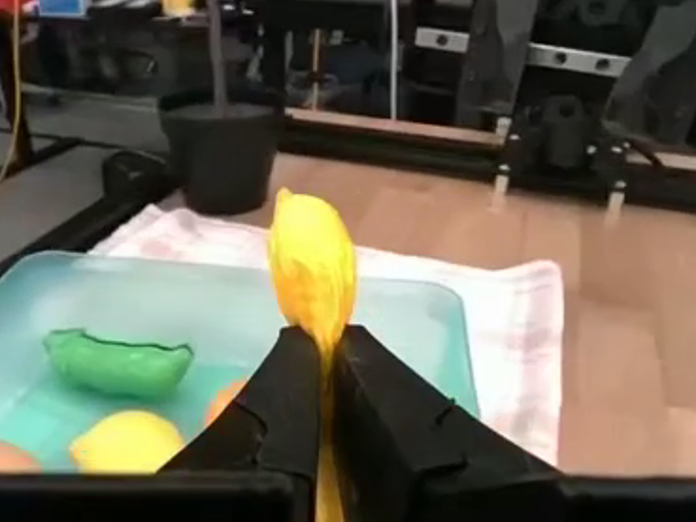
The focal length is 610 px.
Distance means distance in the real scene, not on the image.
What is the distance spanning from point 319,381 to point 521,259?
18.04 inches

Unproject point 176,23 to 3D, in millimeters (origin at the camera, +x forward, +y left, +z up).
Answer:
(1858, 542, 749)

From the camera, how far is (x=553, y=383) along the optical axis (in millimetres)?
368

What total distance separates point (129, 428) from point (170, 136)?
33.2 cm

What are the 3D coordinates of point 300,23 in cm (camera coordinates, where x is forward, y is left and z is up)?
(101.2, 8.1, 39.7)

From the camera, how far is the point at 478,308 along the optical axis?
0.44 metres

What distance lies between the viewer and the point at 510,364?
1.280 ft

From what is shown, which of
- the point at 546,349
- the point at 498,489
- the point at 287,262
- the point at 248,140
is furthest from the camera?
the point at 248,140

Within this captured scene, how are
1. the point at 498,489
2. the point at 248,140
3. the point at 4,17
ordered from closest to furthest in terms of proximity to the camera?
the point at 498,489
the point at 248,140
the point at 4,17

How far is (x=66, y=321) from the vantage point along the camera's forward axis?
0.36m

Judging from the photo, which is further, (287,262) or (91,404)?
(91,404)

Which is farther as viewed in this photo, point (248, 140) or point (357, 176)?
point (357, 176)

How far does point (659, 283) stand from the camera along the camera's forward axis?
0.50 metres

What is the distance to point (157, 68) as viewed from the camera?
11.752 feet

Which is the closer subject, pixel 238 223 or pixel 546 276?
pixel 546 276

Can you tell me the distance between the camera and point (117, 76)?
11.849 feet

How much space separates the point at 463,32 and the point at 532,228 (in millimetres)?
275

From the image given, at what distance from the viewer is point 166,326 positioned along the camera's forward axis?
368mm

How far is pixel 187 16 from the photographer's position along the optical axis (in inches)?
74.86

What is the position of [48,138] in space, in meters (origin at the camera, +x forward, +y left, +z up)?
(2.981, 1.554, 0.636)

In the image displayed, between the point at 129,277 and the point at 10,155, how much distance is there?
2635mm

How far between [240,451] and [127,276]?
31.4cm
